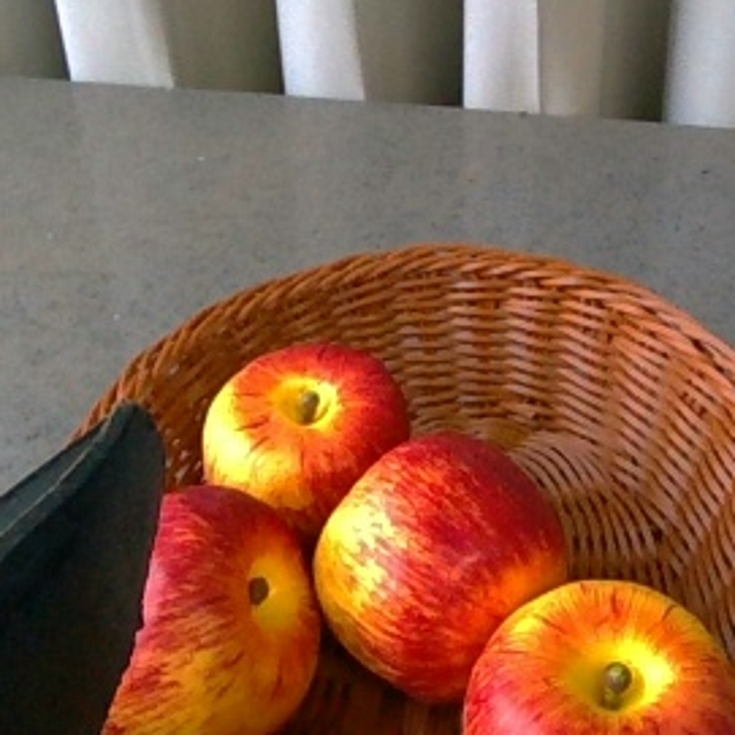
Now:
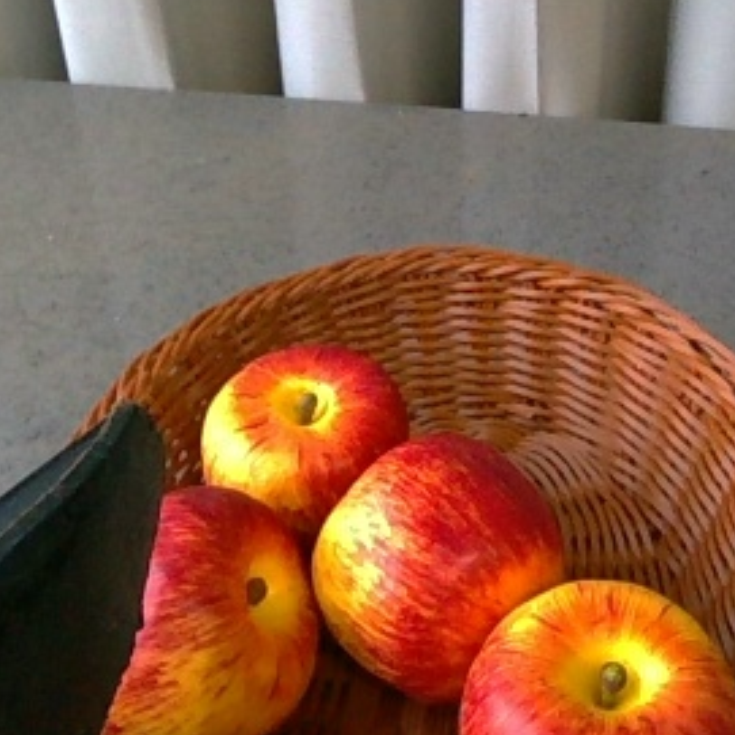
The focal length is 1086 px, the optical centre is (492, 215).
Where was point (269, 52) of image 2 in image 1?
[270, 50]
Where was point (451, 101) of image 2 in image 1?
[452, 100]
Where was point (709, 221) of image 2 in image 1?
[710, 220]
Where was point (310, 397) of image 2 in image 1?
[311, 396]
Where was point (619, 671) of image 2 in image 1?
[623, 671]
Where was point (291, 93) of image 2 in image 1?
[292, 91]
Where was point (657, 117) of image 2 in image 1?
[658, 116]
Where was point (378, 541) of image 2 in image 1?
[380, 540]
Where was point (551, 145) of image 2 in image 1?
[552, 143]
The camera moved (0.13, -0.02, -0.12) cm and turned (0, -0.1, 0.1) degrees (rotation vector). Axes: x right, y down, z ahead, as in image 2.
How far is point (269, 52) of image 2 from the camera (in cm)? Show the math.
Same point in image 1: (270, 50)
Lens distortion: small
Without the rotation = (270, 50) rotated by (0, 0.1, -0.1) degrees = (272, 50)
Shift in x = 272 - 269 = 3 px, too small to triangulate
Estimated depth ~ 75.0 cm
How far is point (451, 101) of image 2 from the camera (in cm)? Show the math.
Same point in image 1: (452, 100)
Lens distortion: small
Without the rotation = (452, 100) rotated by (0, 0.1, -0.1) degrees = (454, 100)
Shift in x = 454 - 451 = 3 px, too small to triangulate
Estimated depth ~ 74.6 cm
